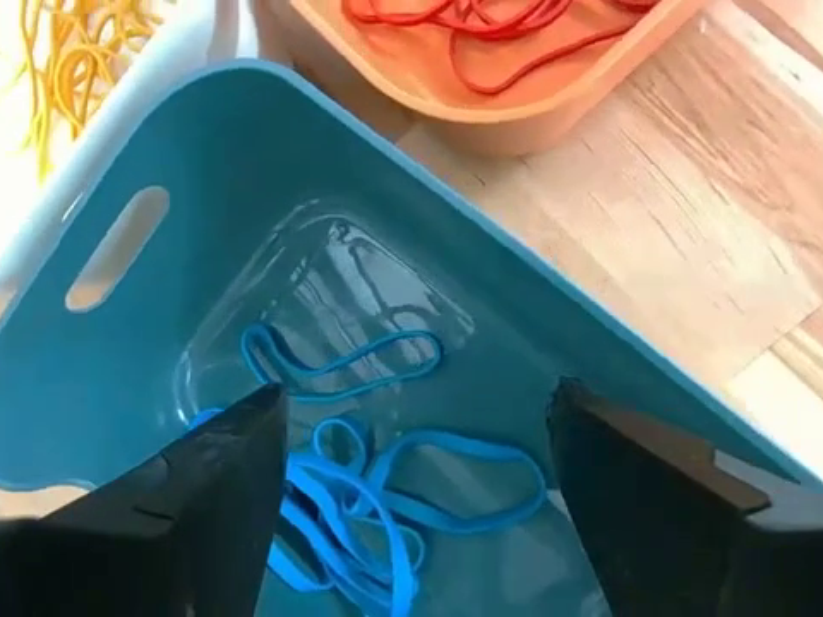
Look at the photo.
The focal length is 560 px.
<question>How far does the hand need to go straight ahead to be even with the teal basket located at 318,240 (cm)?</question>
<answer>11.3 cm.</answer>
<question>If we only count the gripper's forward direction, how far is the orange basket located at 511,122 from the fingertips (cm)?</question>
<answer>3.6 cm.</answer>
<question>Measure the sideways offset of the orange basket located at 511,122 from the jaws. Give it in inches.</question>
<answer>Right by 0.8 in.</answer>
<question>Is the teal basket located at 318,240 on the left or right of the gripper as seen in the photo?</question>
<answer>Left.</answer>
